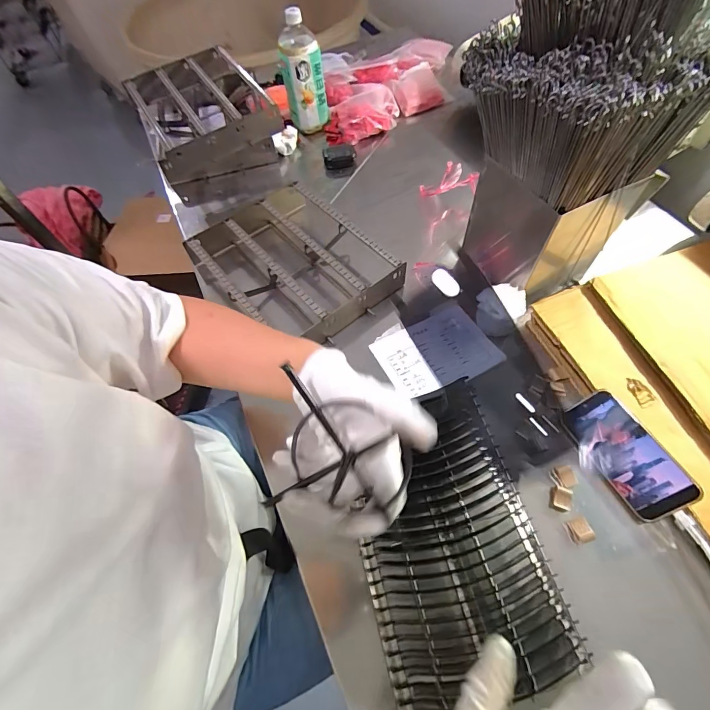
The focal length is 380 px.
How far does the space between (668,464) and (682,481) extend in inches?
0.88

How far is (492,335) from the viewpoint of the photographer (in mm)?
610

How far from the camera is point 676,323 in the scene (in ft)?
1.849

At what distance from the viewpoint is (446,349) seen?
60.1 centimetres

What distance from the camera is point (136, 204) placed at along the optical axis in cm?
113.2

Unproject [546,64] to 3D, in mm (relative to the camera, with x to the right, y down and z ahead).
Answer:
(203, -307, 396)

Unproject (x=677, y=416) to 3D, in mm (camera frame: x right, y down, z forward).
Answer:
(433, 82, 504)

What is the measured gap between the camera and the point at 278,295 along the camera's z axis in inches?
26.98

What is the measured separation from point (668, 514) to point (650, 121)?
44.4 centimetres

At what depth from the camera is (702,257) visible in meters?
0.612

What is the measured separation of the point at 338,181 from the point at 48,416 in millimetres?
845

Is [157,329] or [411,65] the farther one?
[411,65]

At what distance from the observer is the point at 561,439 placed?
51.9 cm

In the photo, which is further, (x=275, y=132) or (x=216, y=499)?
(x=275, y=132)

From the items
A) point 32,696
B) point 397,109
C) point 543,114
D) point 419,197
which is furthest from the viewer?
point 397,109

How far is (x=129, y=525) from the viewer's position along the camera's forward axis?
0.232m

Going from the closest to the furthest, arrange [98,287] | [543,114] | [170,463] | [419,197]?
[170,463], [98,287], [543,114], [419,197]

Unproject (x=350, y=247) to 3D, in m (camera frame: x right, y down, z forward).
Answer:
(-0.008, -0.218, 0.760)

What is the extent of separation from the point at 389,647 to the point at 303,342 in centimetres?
31.5

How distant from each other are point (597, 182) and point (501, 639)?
476 millimetres

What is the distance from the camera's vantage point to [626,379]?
531mm

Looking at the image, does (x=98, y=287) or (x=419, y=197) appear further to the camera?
(x=419, y=197)

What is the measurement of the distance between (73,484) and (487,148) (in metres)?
0.593
